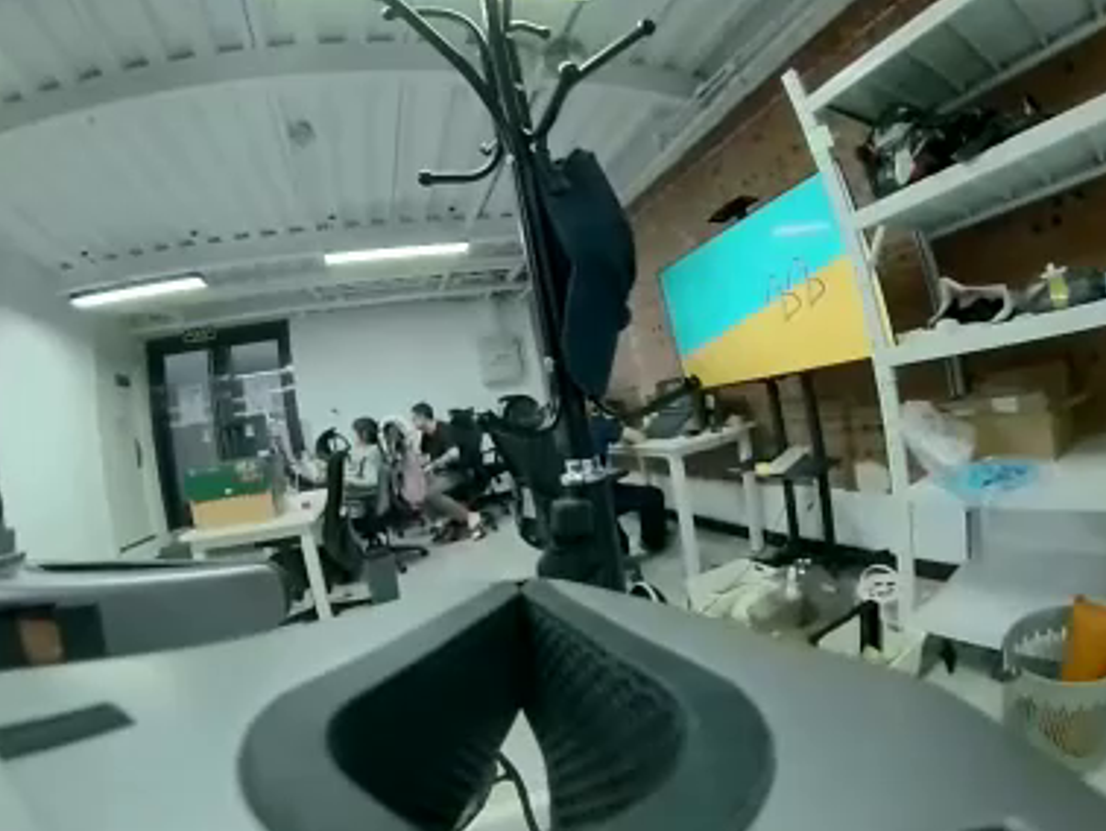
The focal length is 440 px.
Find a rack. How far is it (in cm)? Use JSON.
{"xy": [528, 177], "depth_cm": 47.9}
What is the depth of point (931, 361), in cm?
140.0
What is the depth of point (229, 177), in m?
2.394
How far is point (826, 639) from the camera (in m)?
1.067
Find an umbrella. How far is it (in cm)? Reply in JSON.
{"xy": [583, 256], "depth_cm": 41.8}
